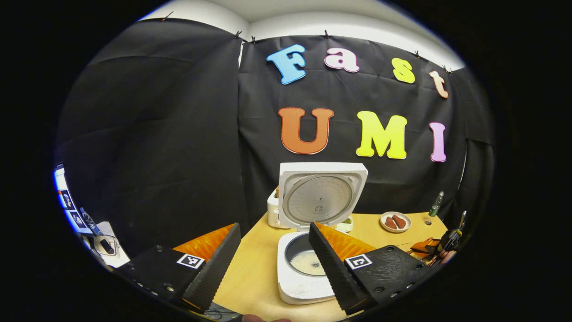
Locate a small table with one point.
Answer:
[117,256]

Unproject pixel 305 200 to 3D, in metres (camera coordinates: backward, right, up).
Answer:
(-0.372, 0.052, -0.116)

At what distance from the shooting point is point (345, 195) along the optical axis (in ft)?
1.201

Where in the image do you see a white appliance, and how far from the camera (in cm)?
[273, 210], 58.9 cm

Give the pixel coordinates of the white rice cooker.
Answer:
[304, 289]

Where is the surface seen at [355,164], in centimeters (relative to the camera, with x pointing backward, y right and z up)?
(-34.6, 17.4, -1.0)

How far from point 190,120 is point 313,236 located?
0.755 m

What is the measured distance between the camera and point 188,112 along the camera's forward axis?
1.908 ft

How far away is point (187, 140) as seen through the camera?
0.604 m

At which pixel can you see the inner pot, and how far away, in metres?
(306, 261), 0.343 metres

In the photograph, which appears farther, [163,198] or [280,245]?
[163,198]

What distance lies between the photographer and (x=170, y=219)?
531 millimetres

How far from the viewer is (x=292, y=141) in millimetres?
859

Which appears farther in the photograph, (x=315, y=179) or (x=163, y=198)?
(x=163, y=198)

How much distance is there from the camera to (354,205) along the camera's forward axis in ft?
1.224

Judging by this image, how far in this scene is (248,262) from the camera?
1.246ft

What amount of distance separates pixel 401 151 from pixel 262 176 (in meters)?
0.892

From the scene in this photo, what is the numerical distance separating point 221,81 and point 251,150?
530 millimetres

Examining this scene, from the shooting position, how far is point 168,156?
20.83 inches

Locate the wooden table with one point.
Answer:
(253,271)

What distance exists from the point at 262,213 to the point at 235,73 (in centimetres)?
109.8

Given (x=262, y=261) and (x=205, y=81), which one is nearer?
(x=262, y=261)
